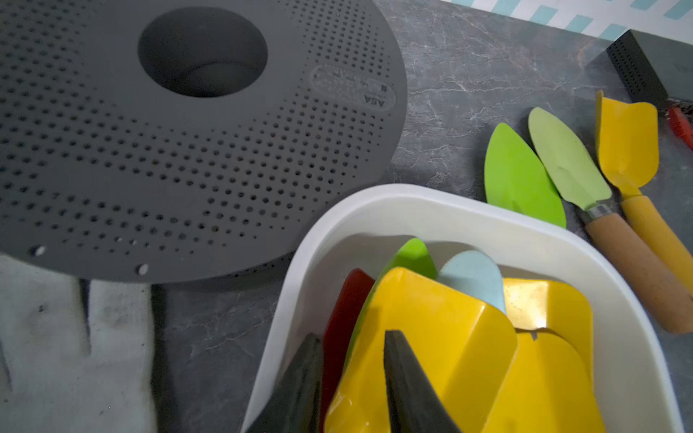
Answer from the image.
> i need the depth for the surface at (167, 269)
79mm.
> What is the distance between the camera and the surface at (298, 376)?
70mm.
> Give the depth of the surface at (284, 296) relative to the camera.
82mm.
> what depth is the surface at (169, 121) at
96mm.
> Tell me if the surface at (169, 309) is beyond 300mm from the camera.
Nope.
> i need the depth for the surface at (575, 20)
343mm.
